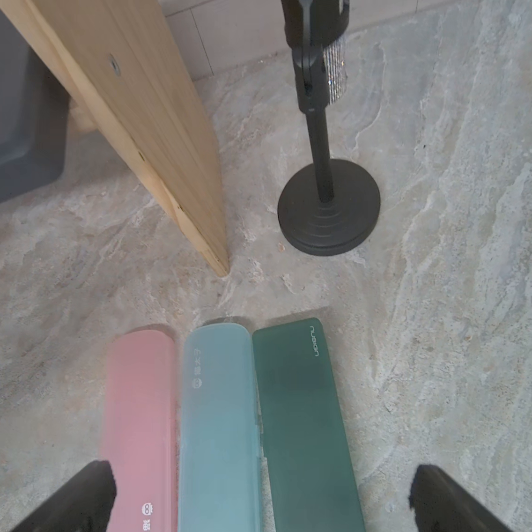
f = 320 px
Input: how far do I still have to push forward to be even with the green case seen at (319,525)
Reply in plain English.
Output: The approach depth from the fingertips to the green case seen at (319,525) is about 8.9 cm.
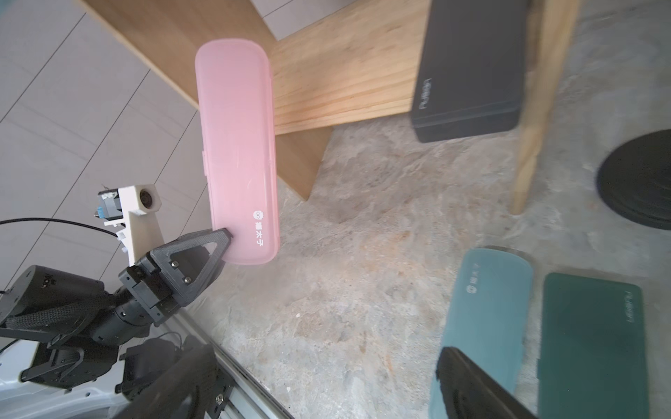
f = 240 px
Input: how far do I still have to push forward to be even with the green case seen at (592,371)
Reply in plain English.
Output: The approach depth from the fingertips to the green case seen at (592,371) is about 8.4 cm.
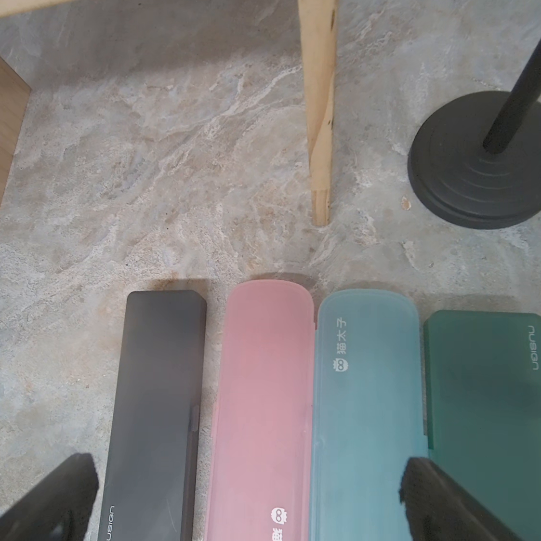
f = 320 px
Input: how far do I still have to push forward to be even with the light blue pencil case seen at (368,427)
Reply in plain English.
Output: The approach depth from the fingertips to the light blue pencil case seen at (368,427) is about 10.3 cm.
